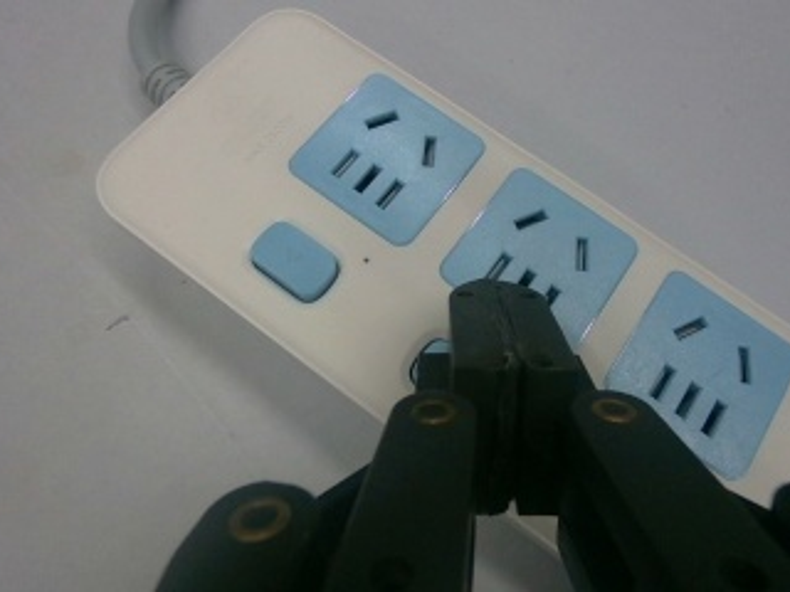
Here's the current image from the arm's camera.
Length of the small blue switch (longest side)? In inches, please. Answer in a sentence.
Physically, the small blue switch is about 0.8 inches in length.
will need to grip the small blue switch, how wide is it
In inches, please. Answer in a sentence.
The span of the small blue switch from edge to edge is 0.5 inches.
